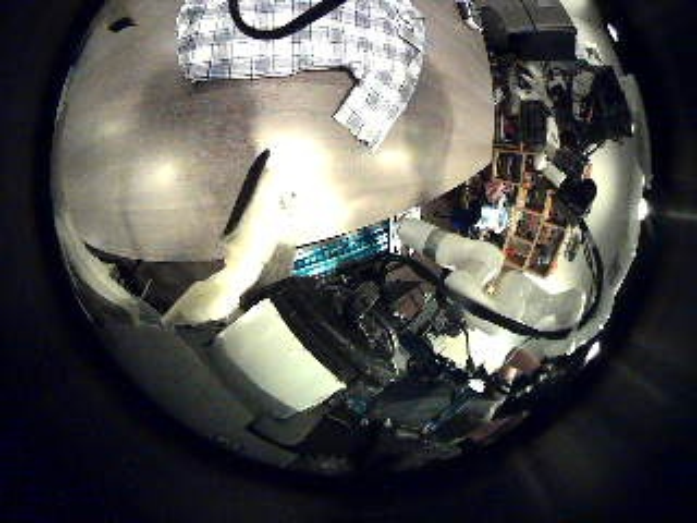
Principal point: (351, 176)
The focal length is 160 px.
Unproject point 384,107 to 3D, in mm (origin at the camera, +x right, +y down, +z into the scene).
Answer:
(66, -137, 311)

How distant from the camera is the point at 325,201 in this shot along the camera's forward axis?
0.962ft

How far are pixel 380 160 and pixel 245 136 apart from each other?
24.9cm

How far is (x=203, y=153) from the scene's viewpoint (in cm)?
18.7

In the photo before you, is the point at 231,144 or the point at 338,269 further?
the point at 338,269

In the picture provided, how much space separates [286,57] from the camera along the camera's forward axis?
0.684ft

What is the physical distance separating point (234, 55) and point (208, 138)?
12.8cm

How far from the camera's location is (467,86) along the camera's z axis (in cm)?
47.1

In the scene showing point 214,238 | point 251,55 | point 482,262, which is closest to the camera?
point 251,55

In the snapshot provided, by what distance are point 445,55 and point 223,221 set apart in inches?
27.29

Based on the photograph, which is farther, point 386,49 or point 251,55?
point 386,49

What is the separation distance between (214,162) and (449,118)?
570 millimetres

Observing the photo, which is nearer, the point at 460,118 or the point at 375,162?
the point at 375,162

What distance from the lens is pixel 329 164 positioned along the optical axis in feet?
0.94

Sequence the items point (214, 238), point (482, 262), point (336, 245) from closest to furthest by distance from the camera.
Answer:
point (214, 238) < point (482, 262) < point (336, 245)

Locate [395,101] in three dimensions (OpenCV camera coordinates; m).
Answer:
(0.092, -0.157, 0.320)

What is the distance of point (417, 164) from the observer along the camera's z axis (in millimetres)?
388

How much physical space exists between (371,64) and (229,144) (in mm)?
285

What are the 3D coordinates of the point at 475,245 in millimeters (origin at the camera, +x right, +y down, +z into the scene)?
(299, 165, 316)

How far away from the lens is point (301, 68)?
0.22m

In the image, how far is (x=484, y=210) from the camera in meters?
1.21

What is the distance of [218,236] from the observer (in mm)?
212

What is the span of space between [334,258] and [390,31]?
584mm
